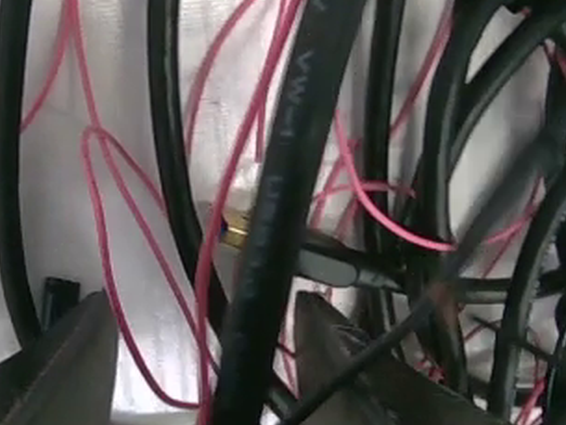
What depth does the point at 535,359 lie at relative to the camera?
18.4 cm

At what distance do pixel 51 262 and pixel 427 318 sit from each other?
0.080 m

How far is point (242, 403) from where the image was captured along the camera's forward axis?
91 mm

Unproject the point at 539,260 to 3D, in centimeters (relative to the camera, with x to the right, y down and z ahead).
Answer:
(5.3, 1.0, 15.9)

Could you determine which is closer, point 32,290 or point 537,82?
point 32,290

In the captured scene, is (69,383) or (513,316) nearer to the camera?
(69,383)

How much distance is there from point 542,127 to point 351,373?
96 millimetres

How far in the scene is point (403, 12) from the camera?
141mm

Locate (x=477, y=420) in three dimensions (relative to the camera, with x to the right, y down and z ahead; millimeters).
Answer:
(22, 24, 85)

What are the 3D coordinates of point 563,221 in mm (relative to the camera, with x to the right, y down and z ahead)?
(63, 2, 171)

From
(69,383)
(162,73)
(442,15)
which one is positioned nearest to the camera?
(69,383)

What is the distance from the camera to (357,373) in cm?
9.9

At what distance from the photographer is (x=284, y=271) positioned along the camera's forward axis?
0.088m

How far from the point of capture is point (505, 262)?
0.177 meters

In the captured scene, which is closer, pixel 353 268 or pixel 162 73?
pixel 162 73

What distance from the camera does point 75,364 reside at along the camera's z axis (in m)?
0.101

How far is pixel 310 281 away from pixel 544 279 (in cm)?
5.8

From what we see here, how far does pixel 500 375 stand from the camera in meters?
0.167

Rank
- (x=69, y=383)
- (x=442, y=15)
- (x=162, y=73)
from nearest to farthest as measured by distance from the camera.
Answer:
(x=69, y=383), (x=162, y=73), (x=442, y=15)

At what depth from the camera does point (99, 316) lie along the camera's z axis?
0.124 metres

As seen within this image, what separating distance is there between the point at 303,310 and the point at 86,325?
0.039 metres

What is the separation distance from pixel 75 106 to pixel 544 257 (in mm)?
101
